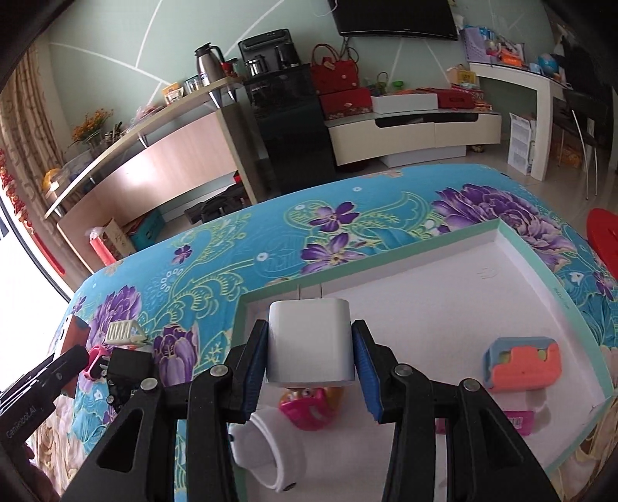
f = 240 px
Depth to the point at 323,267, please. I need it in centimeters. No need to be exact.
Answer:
26
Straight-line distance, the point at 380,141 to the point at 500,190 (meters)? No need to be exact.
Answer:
1.04
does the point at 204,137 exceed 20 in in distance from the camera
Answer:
Yes
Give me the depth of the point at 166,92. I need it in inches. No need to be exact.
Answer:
39
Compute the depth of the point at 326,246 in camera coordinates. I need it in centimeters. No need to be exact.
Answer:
28
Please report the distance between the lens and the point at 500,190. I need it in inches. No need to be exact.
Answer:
10
